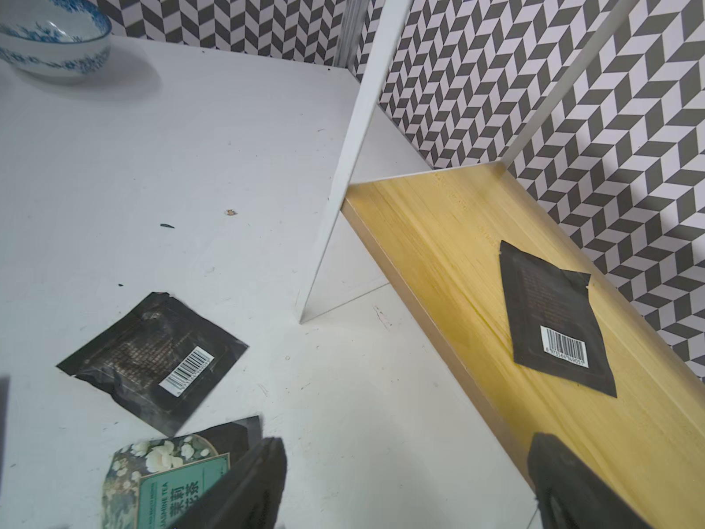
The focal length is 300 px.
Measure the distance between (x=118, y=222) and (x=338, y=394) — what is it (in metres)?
0.26

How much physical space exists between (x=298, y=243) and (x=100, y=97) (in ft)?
0.95

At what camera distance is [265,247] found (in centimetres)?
35.3

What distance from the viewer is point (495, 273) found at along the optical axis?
0.622 ft

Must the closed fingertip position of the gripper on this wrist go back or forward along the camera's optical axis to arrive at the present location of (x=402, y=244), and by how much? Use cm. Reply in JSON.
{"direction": "forward", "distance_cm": 8.5}

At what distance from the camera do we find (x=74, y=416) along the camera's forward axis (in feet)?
0.73

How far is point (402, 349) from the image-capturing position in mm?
329

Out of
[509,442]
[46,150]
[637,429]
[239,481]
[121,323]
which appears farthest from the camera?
[46,150]

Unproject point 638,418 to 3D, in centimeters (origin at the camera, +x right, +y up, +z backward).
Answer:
(17.4, -8.7, -15.5)

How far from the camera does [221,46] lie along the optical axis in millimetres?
574

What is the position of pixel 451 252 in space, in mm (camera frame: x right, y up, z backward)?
(66, 7, -187)

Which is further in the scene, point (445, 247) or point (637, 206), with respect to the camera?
point (637, 206)

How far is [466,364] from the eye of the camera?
0.460 ft

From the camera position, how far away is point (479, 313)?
16.2 cm

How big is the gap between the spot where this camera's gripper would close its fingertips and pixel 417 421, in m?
0.22

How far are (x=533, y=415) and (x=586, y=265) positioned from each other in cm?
17.7

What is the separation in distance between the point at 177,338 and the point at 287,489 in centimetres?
14.7

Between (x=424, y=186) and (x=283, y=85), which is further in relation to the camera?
(x=283, y=85)

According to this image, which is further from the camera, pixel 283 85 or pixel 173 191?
pixel 283 85

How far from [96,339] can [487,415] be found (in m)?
0.29

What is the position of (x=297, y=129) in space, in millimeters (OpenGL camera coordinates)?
(-87, 207, -514)

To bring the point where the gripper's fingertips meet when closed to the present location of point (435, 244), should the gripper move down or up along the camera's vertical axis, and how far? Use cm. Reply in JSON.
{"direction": "up", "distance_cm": 6.6}

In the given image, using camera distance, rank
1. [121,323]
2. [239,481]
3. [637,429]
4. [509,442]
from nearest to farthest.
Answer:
[239,481] < [509,442] < [637,429] < [121,323]

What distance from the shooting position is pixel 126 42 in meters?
0.50

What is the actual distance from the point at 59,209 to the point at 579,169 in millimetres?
610

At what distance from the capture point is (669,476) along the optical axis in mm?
138

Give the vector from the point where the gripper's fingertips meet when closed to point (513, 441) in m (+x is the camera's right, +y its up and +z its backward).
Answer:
(0.061, -0.022, -0.034)
